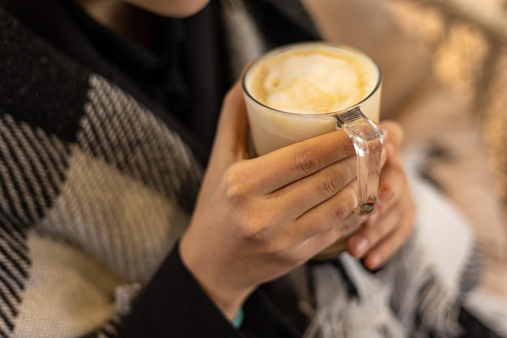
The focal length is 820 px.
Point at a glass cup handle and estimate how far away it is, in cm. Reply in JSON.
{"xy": [364, 156], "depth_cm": 45.6}
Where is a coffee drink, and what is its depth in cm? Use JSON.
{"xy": [317, 107], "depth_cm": 50.0}
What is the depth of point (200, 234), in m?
0.540
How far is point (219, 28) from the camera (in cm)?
74.5
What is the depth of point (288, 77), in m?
0.531
